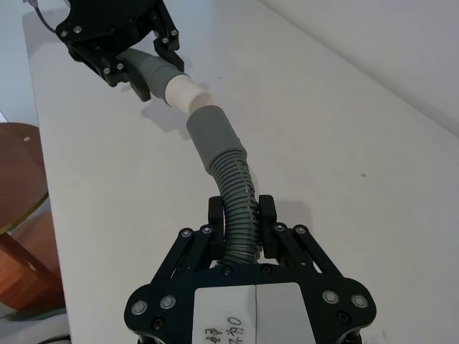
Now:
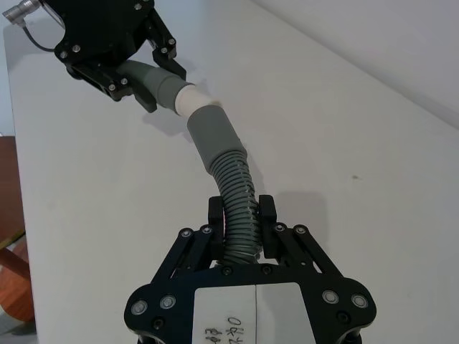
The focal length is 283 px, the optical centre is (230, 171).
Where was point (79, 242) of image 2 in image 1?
[101, 220]
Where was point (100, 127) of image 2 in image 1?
[120, 114]
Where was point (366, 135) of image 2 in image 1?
[375, 135]
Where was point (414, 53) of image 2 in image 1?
[422, 62]
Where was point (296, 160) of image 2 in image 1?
[309, 155]
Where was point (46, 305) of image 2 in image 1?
[70, 277]
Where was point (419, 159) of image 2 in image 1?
[425, 160]
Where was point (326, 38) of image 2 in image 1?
[338, 44]
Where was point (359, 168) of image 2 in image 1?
[369, 165]
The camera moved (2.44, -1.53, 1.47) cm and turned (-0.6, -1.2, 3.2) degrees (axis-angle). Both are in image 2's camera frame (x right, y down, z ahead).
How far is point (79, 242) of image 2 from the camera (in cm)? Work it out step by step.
Match in image 1: (101, 220)
Lens distortion: small
With the camera's turn undone = (101, 220) rotated by (0.6, 1.2, -3.2) degrees = (111, 223)
Parallax in x = 111 − 79 = 32 px
Pixels from centre = 111 − 230 = -119 px
Depth = (focal length × move right − pixels from centre × move ahead) / parallax = (283 × 2.44 − (-119) × 1.47) / 32 = (690.52 − (-174.93)) / 32 = 865.45 / 32 = 27.0 cm
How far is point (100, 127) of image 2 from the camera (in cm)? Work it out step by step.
Match in image 1: (120, 114)
Lens distortion: small
With the camera's turn undone = (120, 114) rotated by (0.6, 1.2, -3.2) degrees = (123, 117)
Parallax in x = 123 − 100 = 23 px
Pixels from centre = 123 − 230 = -107 px
Depth = (focal length × move right − pixels from centre × move ahead) / parallax = (283 × 2.44 − (-107) × 1.47) / 23 = (690.52 − (-157.29)) / 23 = 847.81 / 23 = 36.9 cm
